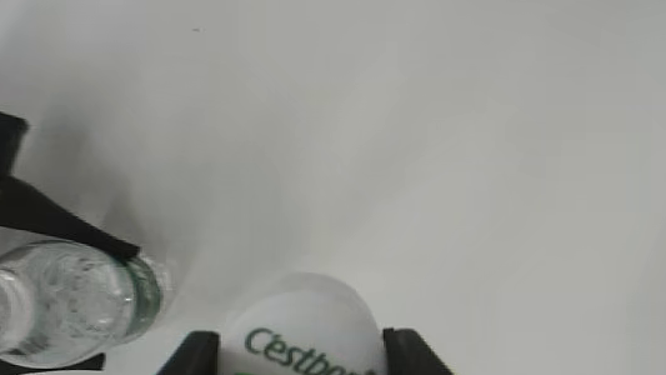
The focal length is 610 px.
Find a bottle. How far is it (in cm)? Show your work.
Pixel: (54, 303)
Edges: (35, 367), (59, 241)
Size in the image = sqrt((59 - 35)**2 + (367 - 241)**2) = 128 px
Physical size ~ 5.6 cm
Depth = focal length * physical size / size in the image = 610 * 5.6 / 128 = 26.7 cm
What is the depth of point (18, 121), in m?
0.29
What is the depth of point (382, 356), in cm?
10.4
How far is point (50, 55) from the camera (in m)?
0.39
